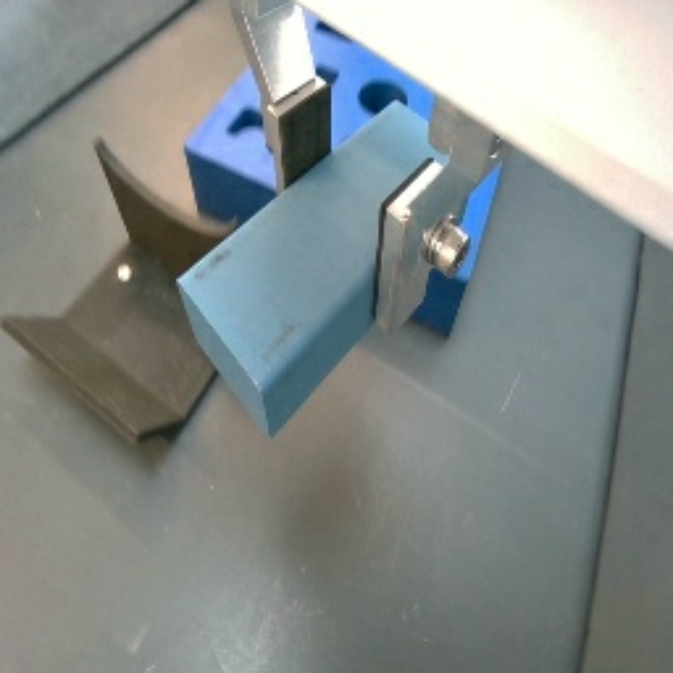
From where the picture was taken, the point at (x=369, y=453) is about 26.5 cm away.
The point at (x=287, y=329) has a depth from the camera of 11.2 cm.
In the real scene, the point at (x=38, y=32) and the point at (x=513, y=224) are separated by 48.3 cm, point to point.
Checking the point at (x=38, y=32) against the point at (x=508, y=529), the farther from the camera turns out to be the point at (x=38, y=32).
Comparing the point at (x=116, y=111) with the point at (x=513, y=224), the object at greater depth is the point at (x=116, y=111).
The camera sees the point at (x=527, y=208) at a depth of 36.8 cm.
